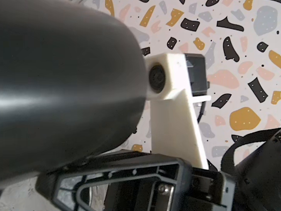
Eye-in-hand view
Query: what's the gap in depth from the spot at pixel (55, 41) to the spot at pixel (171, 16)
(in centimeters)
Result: The spot at pixel (171, 16) is 58.3 centimetres farther back.
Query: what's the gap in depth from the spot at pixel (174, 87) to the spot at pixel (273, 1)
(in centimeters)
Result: The spot at pixel (273, 1) is 42.9 centimetres farther back.
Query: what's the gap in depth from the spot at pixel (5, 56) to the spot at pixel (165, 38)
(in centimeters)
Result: The spot at pixel (165, 38) is 60.4 centimetres farther back.
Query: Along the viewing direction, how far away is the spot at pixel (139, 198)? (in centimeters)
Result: About 16.1 centimetres from the camera.
